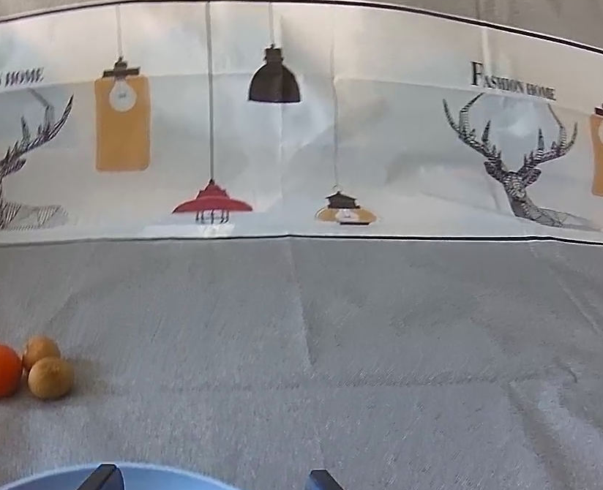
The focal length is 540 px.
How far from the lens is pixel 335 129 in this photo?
24.06 inches

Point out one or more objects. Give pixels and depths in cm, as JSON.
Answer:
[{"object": "grey sofa cover", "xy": [440, 358], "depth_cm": 37.4}]

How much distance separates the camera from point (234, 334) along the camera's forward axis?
0.381 m

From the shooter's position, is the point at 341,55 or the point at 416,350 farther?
the point at 341,55

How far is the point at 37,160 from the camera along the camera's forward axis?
1.874 feet

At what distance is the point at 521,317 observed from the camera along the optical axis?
42.9 cm

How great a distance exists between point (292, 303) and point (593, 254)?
0.364 meters

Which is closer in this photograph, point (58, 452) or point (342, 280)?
point (58, 452)

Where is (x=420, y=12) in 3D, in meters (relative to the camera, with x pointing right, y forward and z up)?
(0.146, 0.600, 0.278)

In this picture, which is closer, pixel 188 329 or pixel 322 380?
pixel 322 380

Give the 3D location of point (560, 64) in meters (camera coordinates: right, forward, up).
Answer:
(0.340, 0.631, 0.245)

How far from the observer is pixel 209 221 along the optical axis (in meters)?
0.544

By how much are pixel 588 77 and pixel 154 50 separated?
1.781 feet

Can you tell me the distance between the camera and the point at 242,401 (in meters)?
0.321

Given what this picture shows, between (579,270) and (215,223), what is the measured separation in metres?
0.375

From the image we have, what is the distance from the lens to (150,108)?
583 mm

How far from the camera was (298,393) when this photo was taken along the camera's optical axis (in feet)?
1.091

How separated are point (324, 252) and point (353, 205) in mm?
107
